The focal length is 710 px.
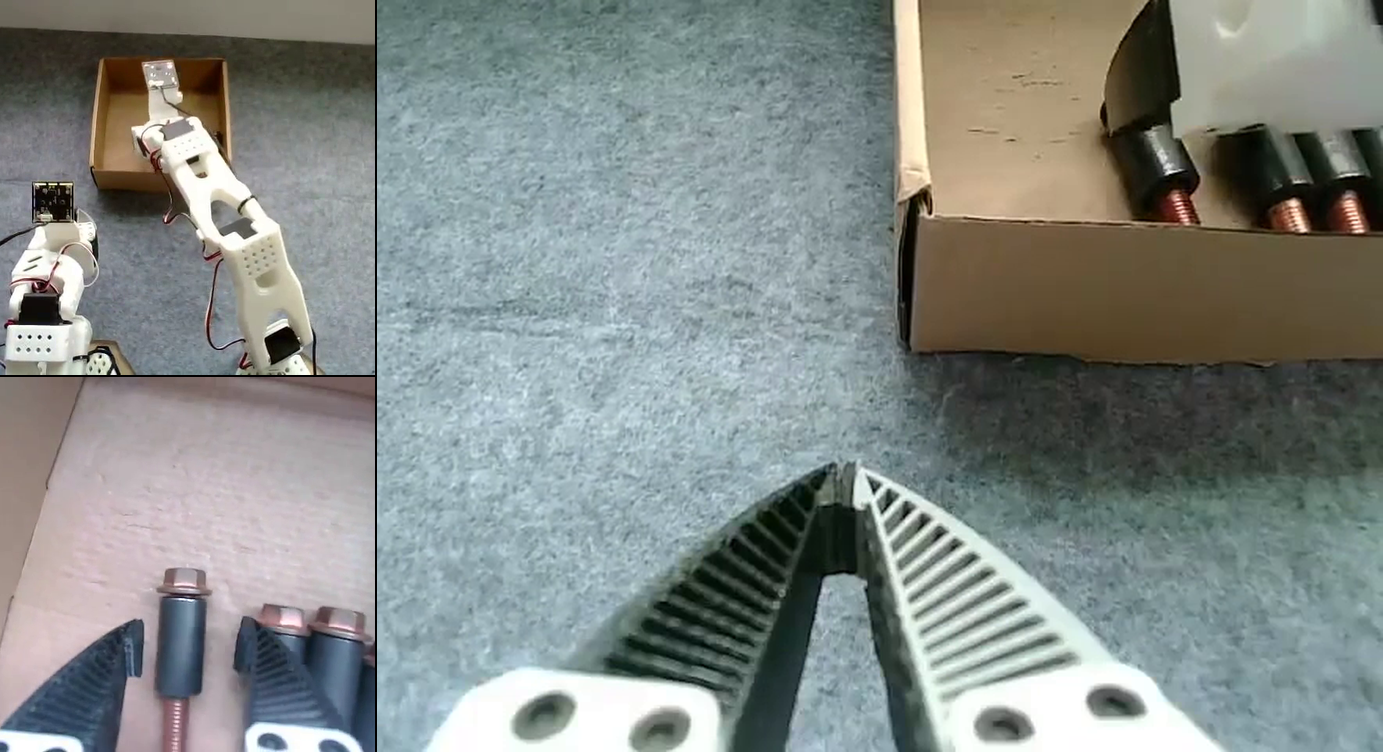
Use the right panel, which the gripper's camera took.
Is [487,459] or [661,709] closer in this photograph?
[661,709]

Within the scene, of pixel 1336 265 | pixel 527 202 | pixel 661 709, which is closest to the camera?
pixel 661 709

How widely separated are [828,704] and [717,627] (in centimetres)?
7.7

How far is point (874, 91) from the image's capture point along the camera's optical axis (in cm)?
21.7

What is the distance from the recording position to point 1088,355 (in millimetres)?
179

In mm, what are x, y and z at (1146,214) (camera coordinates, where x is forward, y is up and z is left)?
(200, 43, -78)

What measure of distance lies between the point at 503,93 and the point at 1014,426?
0.180 metres

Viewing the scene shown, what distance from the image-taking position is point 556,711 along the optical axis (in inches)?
2.72

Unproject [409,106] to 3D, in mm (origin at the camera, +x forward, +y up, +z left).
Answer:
(214, 78, 137)

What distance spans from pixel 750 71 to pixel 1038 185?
0.312 feet

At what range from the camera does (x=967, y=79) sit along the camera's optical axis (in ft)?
0.716

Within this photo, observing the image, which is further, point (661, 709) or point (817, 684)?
point (817, 684)

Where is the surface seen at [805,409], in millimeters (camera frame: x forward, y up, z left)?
(173, -10, 15)

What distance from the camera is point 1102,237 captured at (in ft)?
0.445

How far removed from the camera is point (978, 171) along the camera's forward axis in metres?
0.203

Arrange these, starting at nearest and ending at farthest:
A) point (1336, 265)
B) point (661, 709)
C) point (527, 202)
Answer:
point (661, 709) < point (1336, 265) < point (527, 202)

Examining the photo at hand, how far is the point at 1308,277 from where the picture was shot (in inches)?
5.81

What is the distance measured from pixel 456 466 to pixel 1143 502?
0.161 metres

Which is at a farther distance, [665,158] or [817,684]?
[665,158]

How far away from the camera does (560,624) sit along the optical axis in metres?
0.151

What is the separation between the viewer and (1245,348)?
0.177 metres

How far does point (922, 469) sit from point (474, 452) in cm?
10.5

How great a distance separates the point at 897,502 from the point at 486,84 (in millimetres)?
193
